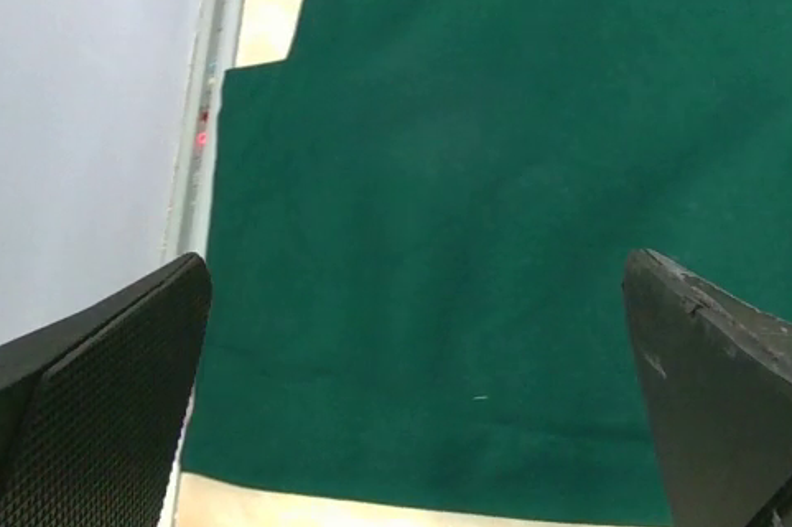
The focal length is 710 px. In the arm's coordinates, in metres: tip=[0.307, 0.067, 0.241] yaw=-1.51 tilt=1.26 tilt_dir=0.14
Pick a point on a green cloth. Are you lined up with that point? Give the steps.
Green cloth: at (769, 93)
Where the gripper would land if it went straight down: (521, 375)
Offset right in the picture: about 0.132 m
Offset up in the picture: about 0.133 m
Picture right, in the arm's axes = (cos(yaw), sin(yaw)) = (cos(-1.51), sin(-1.51)) = (0.061, -0.998)
Picture up, in the arm's axes = (-sin(yaw), cos(yaw)) = (0.998, 0.061)
Move = offset right * picture right + offset up * picture up = 0.132 * (0.061, -0.998) + 0.133 * (0.998, 0.061) = (0.141, -0.124) m
Target = tip + move = (0.307, 0.067) + (0.141, -0.124) = (0.448, -0.057) m
Distance to move = sqrt(0.141^2 + (-0.124)^2) = 0.188 m
Lined up (within 0.02 m)? 0.188 >= 0.02, so no
